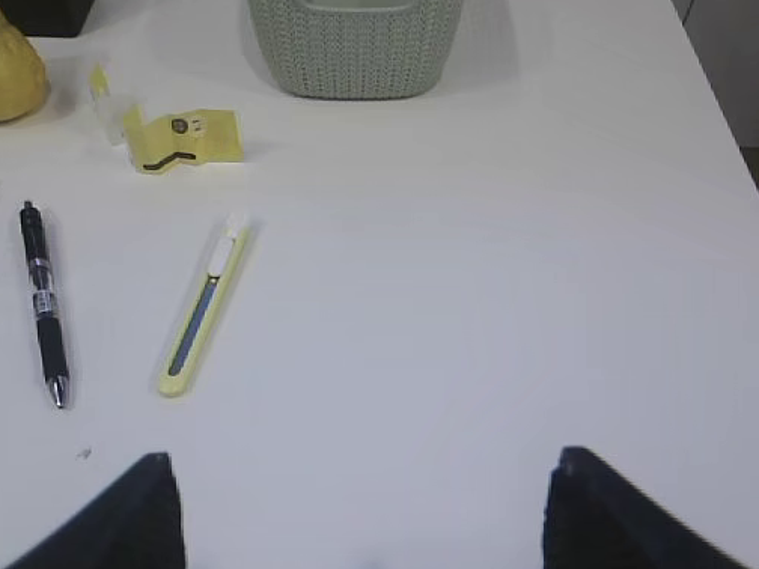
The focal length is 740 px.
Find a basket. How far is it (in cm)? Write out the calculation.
Location: (336, 39)
Edges: (259, 41), (452, 41)
Size in pixels = 452 − 259 = 193 px
Actual size ≈ 12.9 cm
Depth = focal length × actual size ÷ size in pixels = 740 × 12.9 ÷ 193 = 49.5 cm
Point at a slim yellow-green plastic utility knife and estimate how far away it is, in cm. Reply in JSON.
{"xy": [216, 283], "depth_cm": 41.4}
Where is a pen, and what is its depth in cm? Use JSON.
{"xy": [30, 223], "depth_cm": 43.0}
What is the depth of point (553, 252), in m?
0.442
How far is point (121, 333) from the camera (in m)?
0.399
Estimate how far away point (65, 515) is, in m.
0.337
